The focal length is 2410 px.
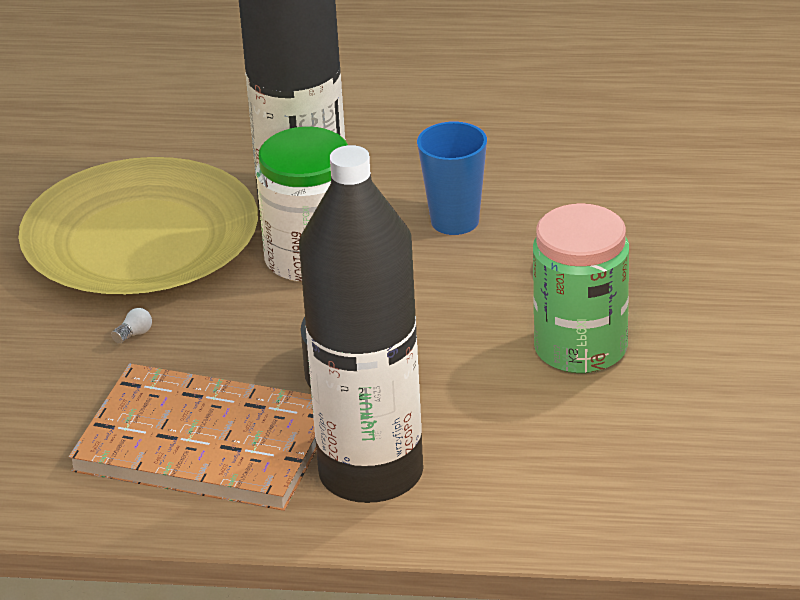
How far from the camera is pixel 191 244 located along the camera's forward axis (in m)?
2.280

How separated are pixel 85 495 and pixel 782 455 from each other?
1.902 ft

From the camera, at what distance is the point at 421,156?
223.8cm

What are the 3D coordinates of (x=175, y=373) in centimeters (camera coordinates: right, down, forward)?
(-19.6, 6.4, 210.3)

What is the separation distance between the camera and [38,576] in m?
1.964

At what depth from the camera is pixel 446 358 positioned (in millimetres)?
2129

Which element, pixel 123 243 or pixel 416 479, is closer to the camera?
pixel 416 479

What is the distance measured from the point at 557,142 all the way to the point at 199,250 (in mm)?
385

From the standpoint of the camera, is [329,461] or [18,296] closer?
[329,461]

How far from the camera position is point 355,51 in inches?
100.73

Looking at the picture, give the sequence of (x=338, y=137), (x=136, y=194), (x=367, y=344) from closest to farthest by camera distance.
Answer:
(x=367, y=344) < (x=338, y=137) < (x=136, y=194)

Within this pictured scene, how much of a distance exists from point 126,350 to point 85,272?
122 millimetres

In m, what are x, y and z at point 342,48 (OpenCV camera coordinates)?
(-0.061, -0.267, 2.565)

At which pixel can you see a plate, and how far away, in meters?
(138, 225), 2.309 meters

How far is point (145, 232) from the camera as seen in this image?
2.299m

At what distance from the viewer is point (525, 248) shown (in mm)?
2257

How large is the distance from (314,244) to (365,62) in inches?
28.30

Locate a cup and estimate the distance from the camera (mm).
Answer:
[453, 174], 2229 mm

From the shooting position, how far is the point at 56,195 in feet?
7.645
